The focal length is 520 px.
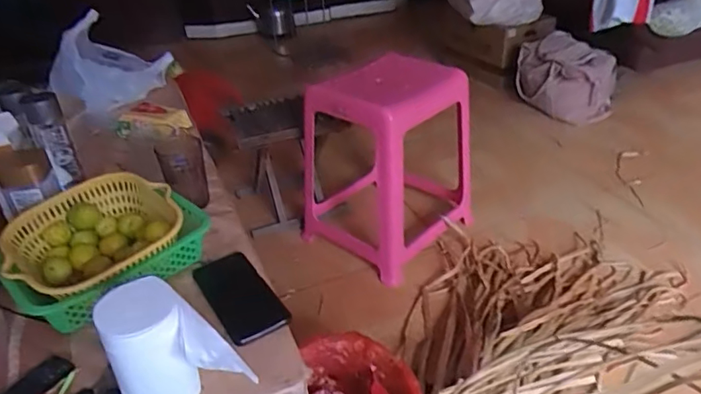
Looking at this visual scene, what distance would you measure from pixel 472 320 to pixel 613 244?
53.6 centimetres

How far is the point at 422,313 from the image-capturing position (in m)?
1.20

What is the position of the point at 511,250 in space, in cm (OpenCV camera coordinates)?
(42.4, 14.0, 136.4)

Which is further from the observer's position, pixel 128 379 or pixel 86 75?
pixel 86 75

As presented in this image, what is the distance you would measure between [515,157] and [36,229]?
1.37 metres

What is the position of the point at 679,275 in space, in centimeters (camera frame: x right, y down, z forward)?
(79.3, 19.1, 124.9)

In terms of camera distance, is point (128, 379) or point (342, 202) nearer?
point (128, 379)

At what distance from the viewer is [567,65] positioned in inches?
73.59

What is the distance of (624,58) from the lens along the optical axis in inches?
75.31

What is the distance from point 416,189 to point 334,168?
13.04 inches

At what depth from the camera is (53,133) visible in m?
0.88

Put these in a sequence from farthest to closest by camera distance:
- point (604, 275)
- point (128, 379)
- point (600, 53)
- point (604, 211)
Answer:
point (600, 53) → point (604, 211) → point (604, 275) → point (128, 379)

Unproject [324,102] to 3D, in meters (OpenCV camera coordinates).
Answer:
(-0.059, -0.214, 1.170)

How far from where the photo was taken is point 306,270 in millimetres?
1348

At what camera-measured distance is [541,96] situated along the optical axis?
2013mm

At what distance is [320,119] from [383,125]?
0.827ft

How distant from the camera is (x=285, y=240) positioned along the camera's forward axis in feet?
4.67

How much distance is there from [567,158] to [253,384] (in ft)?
4.72

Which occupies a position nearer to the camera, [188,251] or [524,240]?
[188,251]

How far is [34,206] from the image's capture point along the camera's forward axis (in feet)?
2.34

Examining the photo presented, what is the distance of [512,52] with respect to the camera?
221.6 centimetres

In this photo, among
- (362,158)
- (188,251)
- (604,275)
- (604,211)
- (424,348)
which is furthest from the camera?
(362,158)

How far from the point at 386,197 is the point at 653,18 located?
1308mm
